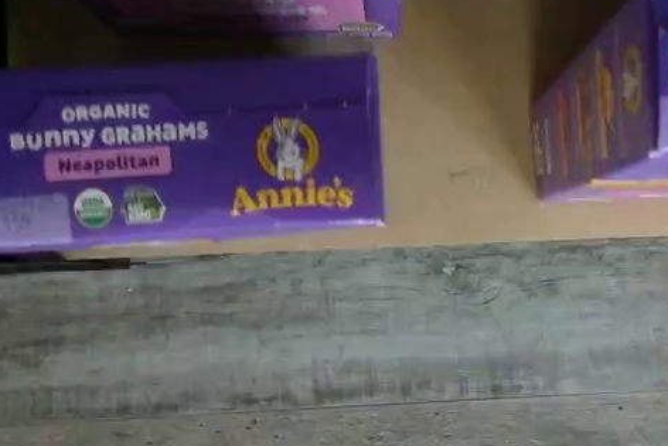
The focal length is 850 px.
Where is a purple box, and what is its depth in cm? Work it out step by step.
Location: (232, 149)
Edges: (148, 69), (155, 241)
Size in pixels = sqrt((155 - 148)^2 + (241 - 69)^2) = 172 px
Actual size: about 4.4 cm
Distance = focal length * actual size / size in pixels = 850 * 4.4 / 172 = 21.7 cm
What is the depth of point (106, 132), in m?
0.22
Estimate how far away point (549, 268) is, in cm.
48.5
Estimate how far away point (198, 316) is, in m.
0.49
